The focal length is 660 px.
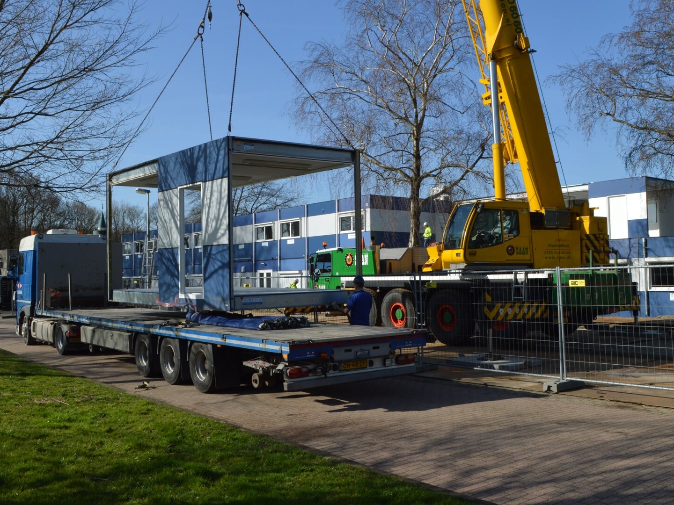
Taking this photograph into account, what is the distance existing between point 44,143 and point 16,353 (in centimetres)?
676

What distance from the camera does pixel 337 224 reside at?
39.4 metres

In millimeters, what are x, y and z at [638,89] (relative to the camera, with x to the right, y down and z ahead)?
(7849, -4246, 16835)

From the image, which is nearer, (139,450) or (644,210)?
(139,450)

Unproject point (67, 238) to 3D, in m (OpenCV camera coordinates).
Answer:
(-7.38, -0.38, 18.53)

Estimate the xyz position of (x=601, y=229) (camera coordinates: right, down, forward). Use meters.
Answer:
(6.84, -0.59, 16.76)

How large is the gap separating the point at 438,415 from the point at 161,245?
648 cm

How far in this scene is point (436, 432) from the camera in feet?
24.8

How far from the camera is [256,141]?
10828mm

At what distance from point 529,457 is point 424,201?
18.0 m

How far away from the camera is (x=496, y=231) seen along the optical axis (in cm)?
1583

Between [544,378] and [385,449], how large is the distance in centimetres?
506

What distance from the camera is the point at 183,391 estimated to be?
10.7 m

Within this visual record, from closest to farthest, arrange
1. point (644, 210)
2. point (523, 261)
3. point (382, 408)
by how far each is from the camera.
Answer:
point (382, 408)
point (523, 261)
point (644, 210)

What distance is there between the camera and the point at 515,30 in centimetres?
1602

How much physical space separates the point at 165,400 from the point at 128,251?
51.1 meters

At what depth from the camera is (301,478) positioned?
564 centimetres

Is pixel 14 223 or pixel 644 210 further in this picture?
pixel 14 223

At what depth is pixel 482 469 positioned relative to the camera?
6019 millimetres

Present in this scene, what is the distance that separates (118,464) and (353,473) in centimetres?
217

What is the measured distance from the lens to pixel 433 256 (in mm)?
18140

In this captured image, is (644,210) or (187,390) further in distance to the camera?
(644,210)

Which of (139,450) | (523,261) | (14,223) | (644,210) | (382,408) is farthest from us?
(14,223)
